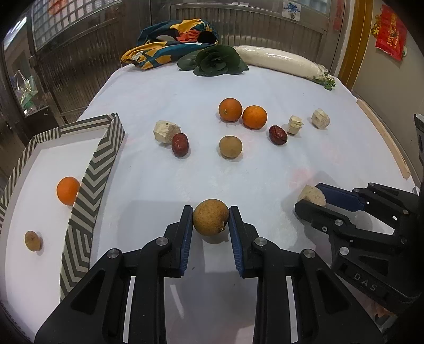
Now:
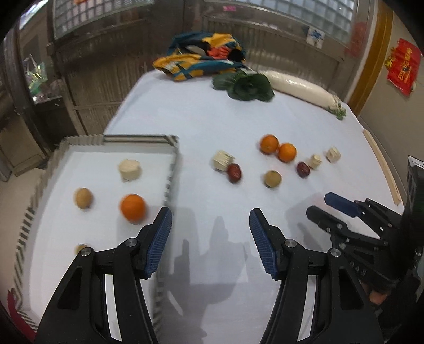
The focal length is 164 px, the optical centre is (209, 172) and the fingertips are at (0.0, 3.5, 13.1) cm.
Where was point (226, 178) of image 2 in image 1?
[170, 152]
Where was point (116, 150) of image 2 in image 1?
[70, 141]
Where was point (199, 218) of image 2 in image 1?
[131, 201]
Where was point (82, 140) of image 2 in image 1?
[44, 136]
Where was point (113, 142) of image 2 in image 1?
[67, 133]
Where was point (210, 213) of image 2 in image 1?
[143, 195]
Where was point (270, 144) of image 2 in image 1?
[227, 107]
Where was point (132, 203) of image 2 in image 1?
[66, 185]
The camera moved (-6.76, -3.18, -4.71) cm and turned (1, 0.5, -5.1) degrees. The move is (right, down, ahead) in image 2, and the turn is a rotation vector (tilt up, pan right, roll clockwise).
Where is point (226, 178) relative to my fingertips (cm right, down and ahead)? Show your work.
In image 1: (170, 152)
Lens distortion: small
Without the rotation = (170, 152) rotated by (-1, -0.5, 5.1) degrees = (170, 151)
Disparity in x = 170 - 226 = -56 px
Pixels from centre = 170 - 209 = -39 px
Depth = (focal length · move right - pixels from centre · move ahead) / disparity = (164 · (-6.76) - (-39) · (-4.71)) / (-56) = (-1108.64 - 183.69) / (-56) = -1292.33 / (-56) = 23.1 cm
Right of the camera = (x - centre x) · depth / focal length = (226 - 209) · 23.1 / 164 = 2.4 cm
Down from the camera = (y - centre y) · depth / focal length = (178 - 172) · 23.1 / 164 = 0.8 cm
From the fingertips = (right, down, depth) - fingertips = (2.4, 0.8, 23.1) - (0.0, 3.5, 13.1) = (2.4, -2.7, 10.0) cm
Between the fingers? no
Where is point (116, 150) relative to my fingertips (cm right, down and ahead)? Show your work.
In image 1: (70, 141)
Lens distortion: too large to triangulate
Estimated depth ≈ 23.7 cm
Right of the camera ≈ -15.4 cm
Down from the camera ≈ -3.6 cm
From the fingertips = (right, down, depth) - fingertips = (-15.4, -3.6, 23.7) - (0.0, 3.5, 13.1) = (-15.4, -7.1, 10.6) cm
Between the fingers? no
